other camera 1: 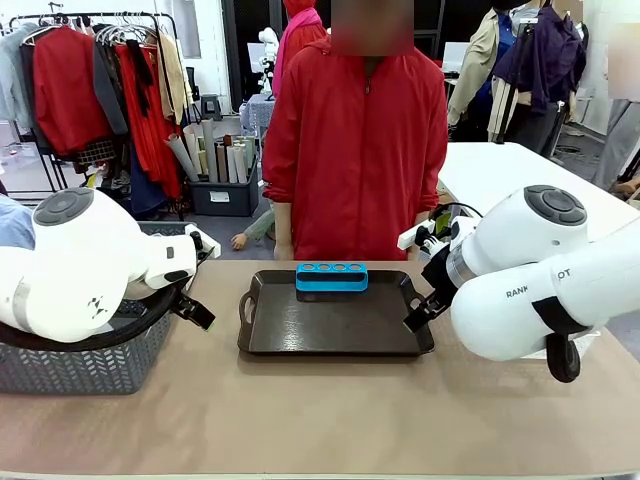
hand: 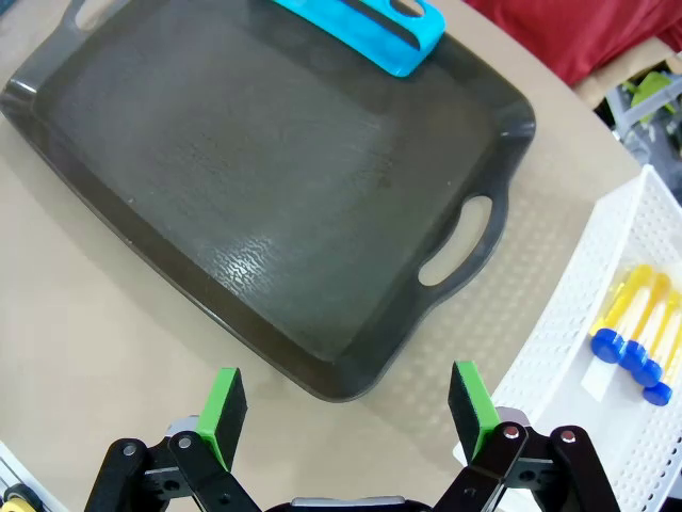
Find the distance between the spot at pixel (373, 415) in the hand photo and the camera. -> Approx. 25.7 centimeters.
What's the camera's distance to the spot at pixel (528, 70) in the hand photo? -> Approx. 32.5 centimeters.
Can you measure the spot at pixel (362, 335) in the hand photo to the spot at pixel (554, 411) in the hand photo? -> Approx. 18.3 centimeters.
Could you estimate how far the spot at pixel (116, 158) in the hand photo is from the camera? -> Approx. 24.9 centimeters.
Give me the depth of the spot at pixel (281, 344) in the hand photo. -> Approx. 24.2 centimeters.
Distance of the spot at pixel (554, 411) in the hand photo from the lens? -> Approx. 27.7 centimeters.
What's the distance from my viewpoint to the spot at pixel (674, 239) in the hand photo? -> Approx. 26.8 centimeters.
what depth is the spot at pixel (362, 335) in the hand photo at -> Approx. 25.9 centimeters.
